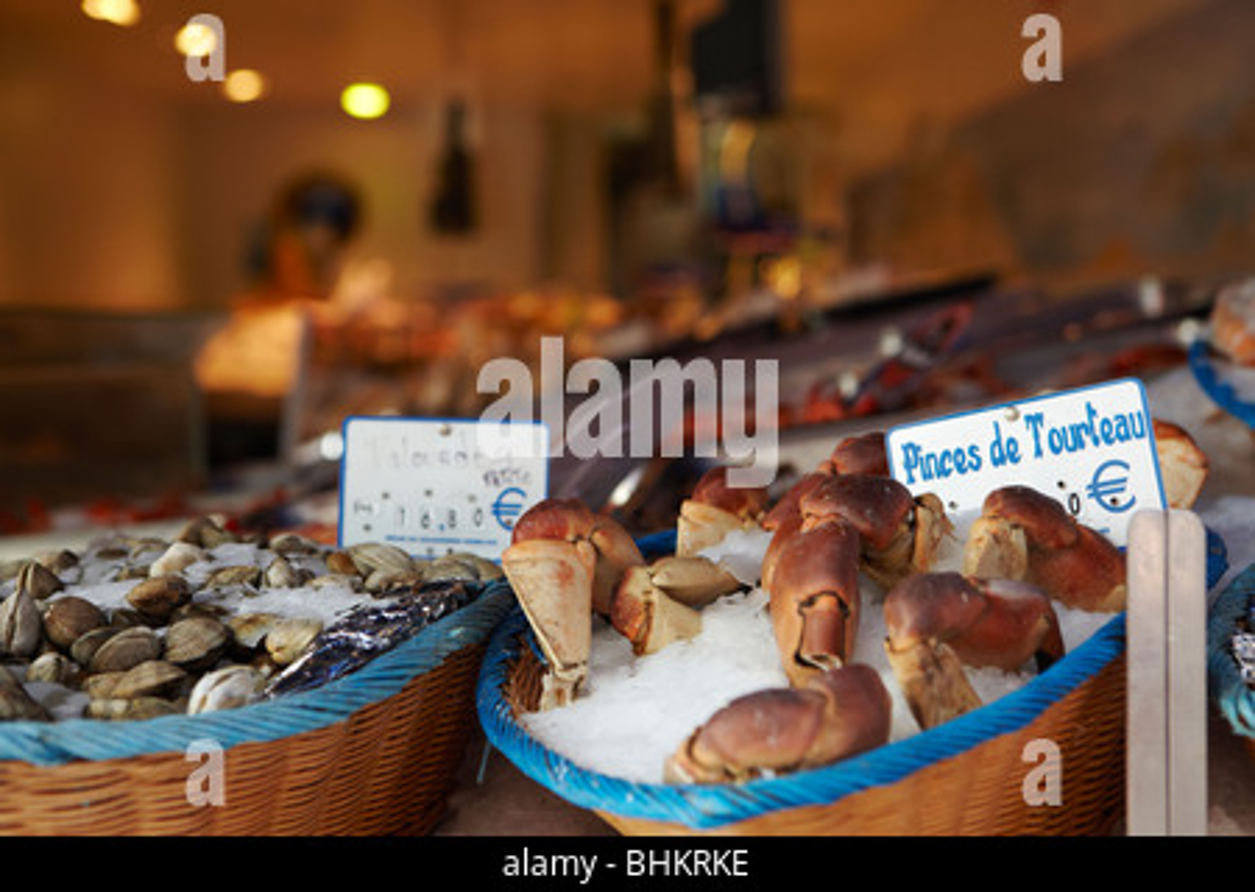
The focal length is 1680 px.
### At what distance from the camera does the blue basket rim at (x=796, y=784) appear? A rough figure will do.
72 cm.

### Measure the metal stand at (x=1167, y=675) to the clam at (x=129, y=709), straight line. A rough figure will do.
49 cm.

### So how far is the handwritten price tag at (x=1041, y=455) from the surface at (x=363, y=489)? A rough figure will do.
46 cm.

